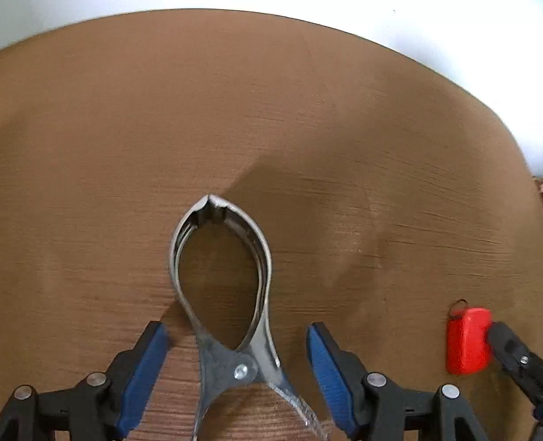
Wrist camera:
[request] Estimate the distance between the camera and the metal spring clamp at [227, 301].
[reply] about 12.8 cm
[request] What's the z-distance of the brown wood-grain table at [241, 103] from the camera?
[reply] about 18.1 cm
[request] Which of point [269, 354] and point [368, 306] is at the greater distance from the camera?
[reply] point [368, 306]
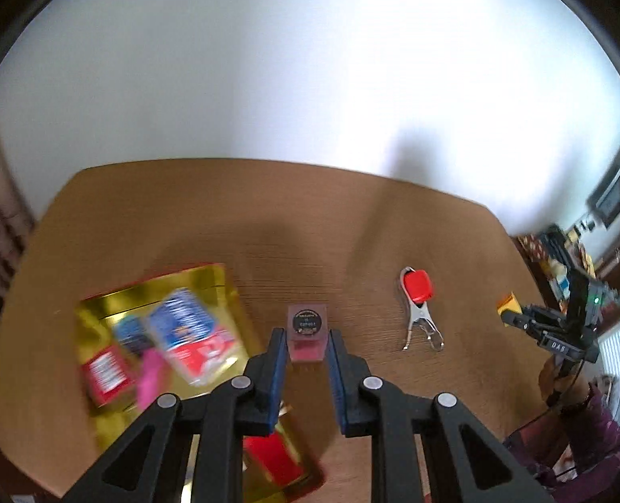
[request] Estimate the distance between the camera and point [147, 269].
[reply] about 24.8 cm
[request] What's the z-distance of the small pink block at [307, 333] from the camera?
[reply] about 11.3 cm
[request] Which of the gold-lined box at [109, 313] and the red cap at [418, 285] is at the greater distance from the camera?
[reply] the red cap
